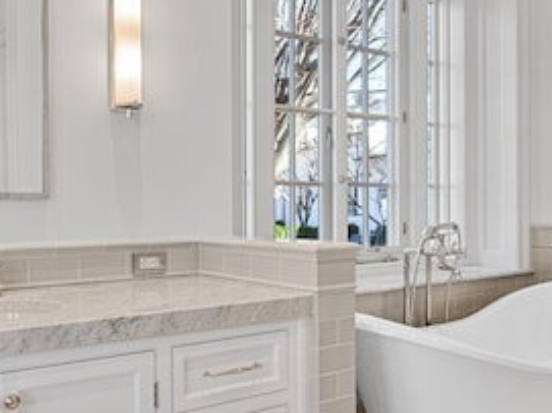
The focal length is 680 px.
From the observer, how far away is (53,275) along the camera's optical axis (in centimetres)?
204

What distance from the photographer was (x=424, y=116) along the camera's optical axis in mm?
3623

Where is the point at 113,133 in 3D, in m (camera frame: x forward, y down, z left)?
(2.22, -0.24, 0.53)

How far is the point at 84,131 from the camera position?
2.16 m

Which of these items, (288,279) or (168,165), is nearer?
(288,279)

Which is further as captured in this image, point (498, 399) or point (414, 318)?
point (414, 318)

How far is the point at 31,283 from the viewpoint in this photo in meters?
2.00

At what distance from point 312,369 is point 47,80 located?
1183mm

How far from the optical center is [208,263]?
2262 millimetres

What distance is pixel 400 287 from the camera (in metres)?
2.98

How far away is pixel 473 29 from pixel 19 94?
8.79 ft

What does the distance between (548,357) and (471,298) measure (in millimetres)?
453

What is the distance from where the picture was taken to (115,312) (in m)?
1.54

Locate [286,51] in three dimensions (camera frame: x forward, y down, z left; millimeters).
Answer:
(3150, -706, -46)

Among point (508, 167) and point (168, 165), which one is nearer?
point (168, 165)

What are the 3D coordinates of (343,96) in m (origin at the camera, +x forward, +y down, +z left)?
(3.28, -0.52, -0.32)

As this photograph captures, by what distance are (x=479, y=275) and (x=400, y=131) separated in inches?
33.1

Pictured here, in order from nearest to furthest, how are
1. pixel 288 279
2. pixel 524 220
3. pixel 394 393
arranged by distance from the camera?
pixel 288 279
pixel 394 393
pixel 524 220

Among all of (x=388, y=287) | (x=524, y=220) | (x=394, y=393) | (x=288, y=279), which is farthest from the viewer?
(x=524, y=220)

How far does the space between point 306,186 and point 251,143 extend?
1.40ft

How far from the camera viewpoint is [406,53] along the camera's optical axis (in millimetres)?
3615

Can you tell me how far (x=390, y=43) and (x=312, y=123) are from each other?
0.71 meters

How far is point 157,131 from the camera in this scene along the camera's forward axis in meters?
2.31
